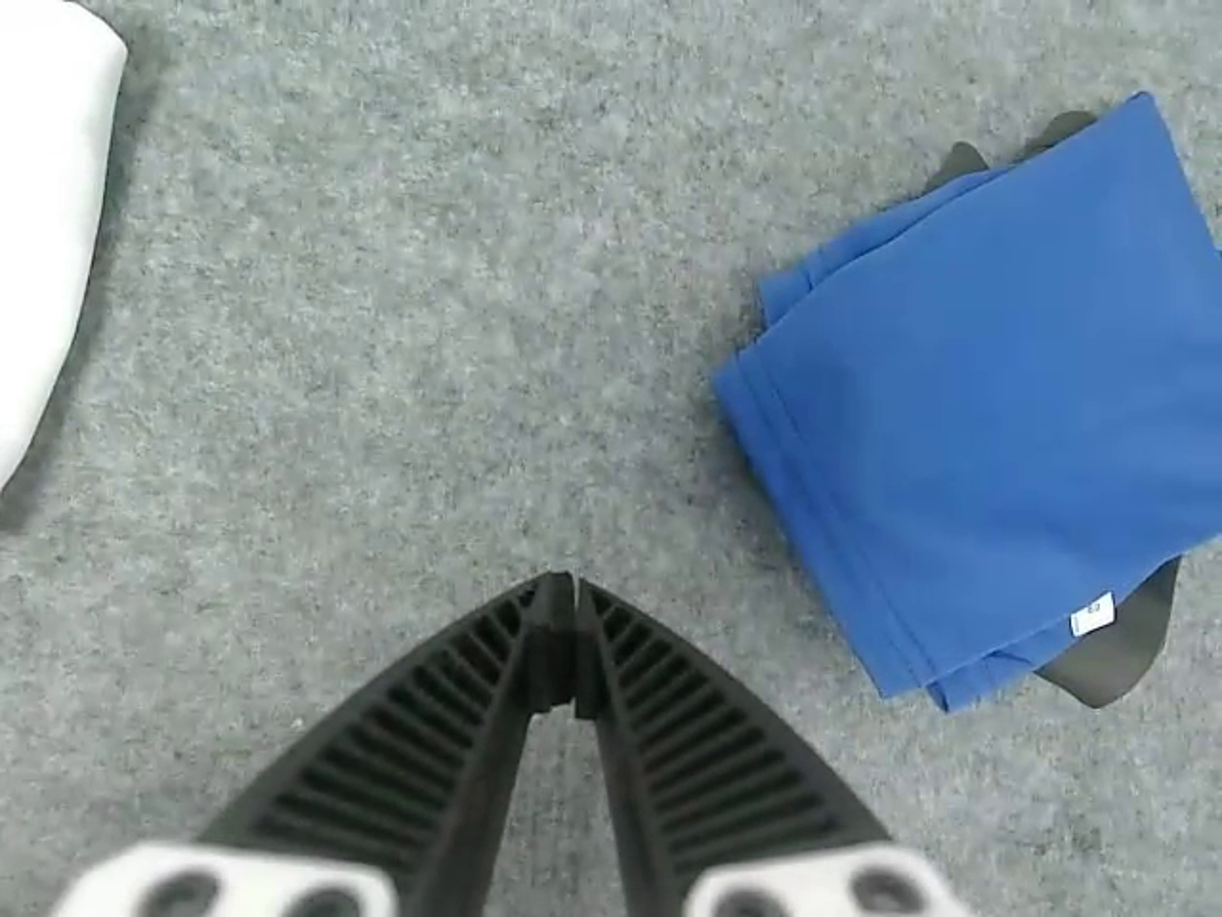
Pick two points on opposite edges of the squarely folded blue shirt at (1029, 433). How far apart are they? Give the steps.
True size ≈ 14.4 cm
Edges: (908, 201), (1117, 601)
Apparent size = √((1117 - 908)² + (601 - 201)²) = 451 px
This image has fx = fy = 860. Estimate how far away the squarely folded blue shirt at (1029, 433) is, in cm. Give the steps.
Distance = focal length · true size / apparent size = 860 · 14.4 / 451 = 27.5 cm
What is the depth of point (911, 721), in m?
0.297
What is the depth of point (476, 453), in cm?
26.9
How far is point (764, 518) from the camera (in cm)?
29.0
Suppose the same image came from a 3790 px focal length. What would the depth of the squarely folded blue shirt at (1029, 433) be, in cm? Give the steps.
Distance = focal length · true size / apparent size = 3790 · 14.4 / 451 = 121.0 cm
